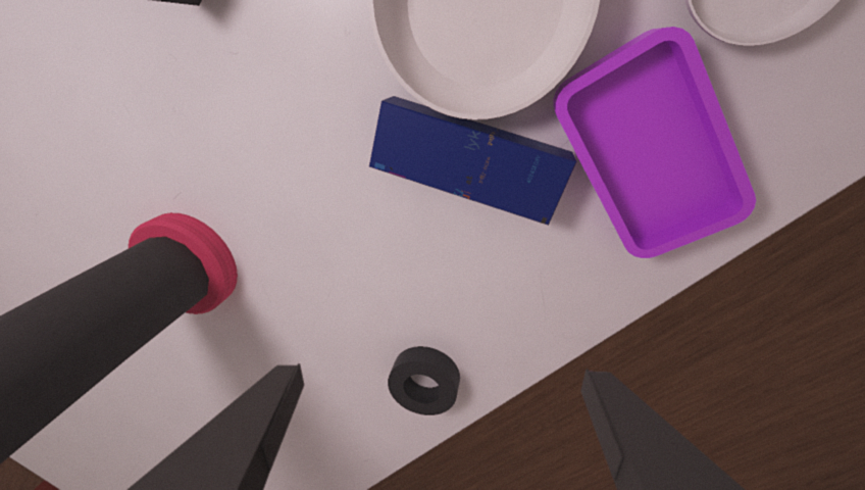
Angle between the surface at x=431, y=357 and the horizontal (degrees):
90
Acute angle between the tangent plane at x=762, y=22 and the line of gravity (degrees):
90
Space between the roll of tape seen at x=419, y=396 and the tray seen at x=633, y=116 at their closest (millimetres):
167
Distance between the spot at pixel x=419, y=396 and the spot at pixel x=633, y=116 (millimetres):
271
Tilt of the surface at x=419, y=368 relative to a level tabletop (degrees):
0
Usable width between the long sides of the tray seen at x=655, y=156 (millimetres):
59
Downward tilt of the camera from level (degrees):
62
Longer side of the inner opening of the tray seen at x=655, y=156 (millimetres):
105
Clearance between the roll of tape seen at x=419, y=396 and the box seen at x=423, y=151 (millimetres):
146
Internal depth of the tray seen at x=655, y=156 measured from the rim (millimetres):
17
